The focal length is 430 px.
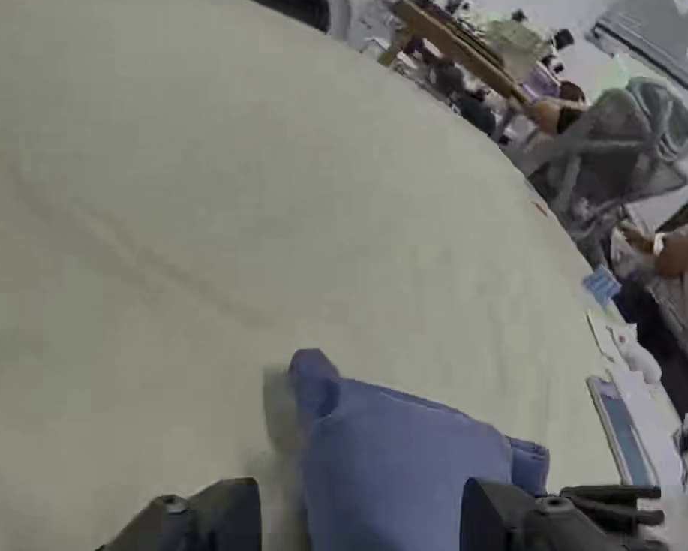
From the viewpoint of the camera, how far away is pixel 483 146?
3.423ft

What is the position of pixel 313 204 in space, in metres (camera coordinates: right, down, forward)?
(-0.024, -0.057, 0.339)

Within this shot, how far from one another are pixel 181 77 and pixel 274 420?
33.2 centimetres

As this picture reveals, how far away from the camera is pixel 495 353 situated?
0.353m

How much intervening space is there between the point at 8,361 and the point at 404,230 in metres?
0.341

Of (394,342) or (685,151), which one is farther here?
(685,151)

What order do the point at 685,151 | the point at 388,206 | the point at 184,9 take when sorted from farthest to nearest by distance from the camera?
the point at 685,151
the point at 184,9
the point at 388,206

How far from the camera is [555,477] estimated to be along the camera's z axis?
0.287 meters

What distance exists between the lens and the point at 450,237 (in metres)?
0.463

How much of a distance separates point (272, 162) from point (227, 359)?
20.1 centimetres

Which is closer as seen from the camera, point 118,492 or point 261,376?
point 118,492

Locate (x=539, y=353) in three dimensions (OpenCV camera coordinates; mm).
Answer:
(203, 80, 410)

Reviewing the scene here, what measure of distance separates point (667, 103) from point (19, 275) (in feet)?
5.251

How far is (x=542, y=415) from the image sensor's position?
33.3cm

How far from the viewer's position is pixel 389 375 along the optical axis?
25.7cm

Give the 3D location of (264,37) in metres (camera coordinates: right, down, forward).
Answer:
(-0.129, -0.382, 0.615)

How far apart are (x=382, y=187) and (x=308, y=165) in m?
0.095

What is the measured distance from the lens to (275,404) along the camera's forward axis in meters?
0.195

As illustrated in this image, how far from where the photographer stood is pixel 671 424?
548mm

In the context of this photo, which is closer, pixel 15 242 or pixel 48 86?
pixel 15 242

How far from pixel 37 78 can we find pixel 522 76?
166.0 cm

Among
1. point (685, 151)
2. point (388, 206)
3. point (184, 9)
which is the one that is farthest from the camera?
point (685, 151)

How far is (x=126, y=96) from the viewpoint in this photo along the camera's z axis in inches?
11.47
